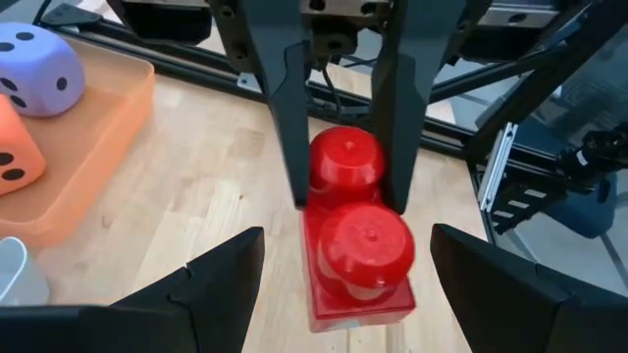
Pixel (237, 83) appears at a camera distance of 51.8 cm.
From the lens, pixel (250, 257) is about 9.1 cm away.
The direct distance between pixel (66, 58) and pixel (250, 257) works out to 44.5 cm.
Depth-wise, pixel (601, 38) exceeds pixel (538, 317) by 34.1 cm.
